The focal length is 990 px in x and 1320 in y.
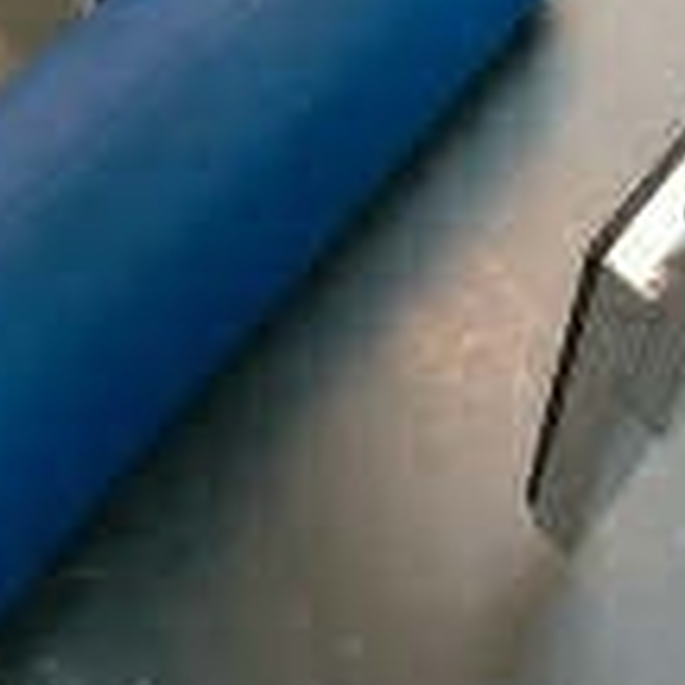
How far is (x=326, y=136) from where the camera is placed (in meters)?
0.137

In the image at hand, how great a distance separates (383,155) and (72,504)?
6.1cm

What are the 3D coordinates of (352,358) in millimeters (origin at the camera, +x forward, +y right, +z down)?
(156, 1, 2)

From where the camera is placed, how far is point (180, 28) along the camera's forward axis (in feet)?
0.418

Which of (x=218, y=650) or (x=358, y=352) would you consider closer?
(x=218, y=650)

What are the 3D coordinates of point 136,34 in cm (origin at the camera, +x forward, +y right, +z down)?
(12.6, -2.6, -2.9)

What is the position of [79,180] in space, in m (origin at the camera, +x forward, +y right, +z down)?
(0.115, -0.031, -0.014)

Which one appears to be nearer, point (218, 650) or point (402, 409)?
point (218, 650)

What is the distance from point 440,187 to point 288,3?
0.049m

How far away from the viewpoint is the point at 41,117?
0.387ft

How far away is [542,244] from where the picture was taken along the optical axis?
0.171 metres

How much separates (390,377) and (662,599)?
4.7 centimetres

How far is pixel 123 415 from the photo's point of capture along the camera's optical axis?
0.391 ft

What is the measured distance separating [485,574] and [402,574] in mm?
12

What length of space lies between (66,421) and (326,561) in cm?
4.3

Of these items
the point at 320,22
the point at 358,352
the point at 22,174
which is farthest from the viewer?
the point at 358,352

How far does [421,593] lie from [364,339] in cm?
3.4

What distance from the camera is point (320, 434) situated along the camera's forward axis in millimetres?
149

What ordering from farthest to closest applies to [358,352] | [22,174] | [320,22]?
[358,352] → [320,22] → [22,174]

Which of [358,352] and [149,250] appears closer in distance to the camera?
[149,250]

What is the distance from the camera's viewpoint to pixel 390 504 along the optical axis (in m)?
0.144

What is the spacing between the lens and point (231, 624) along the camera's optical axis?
5.23 inches

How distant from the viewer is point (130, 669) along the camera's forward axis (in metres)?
0.128
